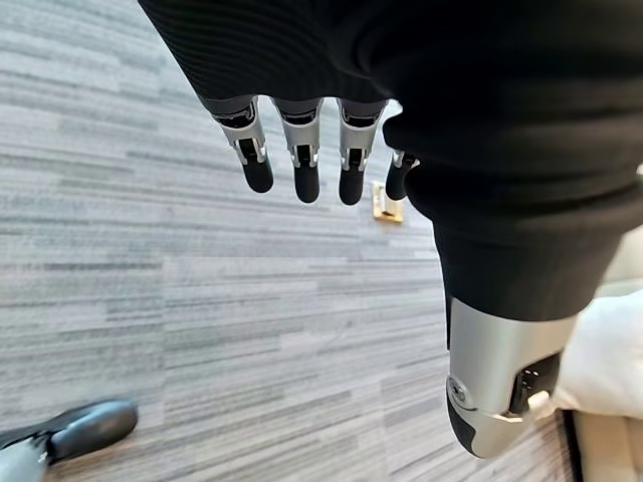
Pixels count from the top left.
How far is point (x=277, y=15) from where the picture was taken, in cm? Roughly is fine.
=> From the viewpoint of this photo, point (x=277, y=15) is 6 cm away.
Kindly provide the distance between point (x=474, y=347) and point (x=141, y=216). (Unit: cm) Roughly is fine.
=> Straight-line distance, point (x=474, y=347) to point (x=141, y=216): 62 cm.
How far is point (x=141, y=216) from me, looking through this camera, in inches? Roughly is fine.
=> From the lens, point (x=141, y=216) is about 22 in away.
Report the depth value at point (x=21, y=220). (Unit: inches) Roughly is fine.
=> Measured from the camera, point (x=21, y=220) is 19 in away.
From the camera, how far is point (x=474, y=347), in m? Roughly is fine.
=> The depth of point (x=474, y=347) is 0.07 m.
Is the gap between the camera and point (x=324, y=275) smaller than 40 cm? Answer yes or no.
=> no
